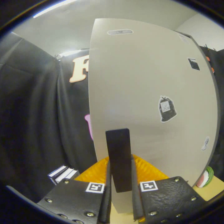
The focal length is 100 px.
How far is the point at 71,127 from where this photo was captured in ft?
2.485

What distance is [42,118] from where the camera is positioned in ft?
2.202

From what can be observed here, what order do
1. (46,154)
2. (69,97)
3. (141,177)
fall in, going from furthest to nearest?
(69,97) → (46,154) → (141,177)

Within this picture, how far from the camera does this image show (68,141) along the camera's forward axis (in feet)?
2.490

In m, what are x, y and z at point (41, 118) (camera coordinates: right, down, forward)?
(-0.554, 0.051, 0.654)

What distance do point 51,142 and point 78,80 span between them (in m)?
0.616

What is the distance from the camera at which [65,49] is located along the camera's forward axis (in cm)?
95.5

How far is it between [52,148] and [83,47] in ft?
3.853

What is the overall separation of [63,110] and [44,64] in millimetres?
568

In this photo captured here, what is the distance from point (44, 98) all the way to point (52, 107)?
110 millimetres

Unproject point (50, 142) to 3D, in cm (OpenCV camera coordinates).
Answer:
(-49.6, 27.2, 67.5)

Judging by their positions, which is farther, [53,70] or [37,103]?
[53,70]

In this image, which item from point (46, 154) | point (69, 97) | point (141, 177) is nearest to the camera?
point (141, 177)

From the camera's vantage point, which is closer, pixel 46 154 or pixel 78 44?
pixel 46 154

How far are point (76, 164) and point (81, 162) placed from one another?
0.204 ft

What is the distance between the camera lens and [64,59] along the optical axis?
896 millimetres

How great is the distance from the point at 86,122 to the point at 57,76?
642 mm

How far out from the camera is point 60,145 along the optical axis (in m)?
0.758

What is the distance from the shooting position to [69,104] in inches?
30.66

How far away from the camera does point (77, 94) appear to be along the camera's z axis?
0.770 m

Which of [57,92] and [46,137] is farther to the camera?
[57,92]

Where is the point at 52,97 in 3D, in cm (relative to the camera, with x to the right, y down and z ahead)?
(-52.5, -14.6, 78.0)

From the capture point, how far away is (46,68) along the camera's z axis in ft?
2.438
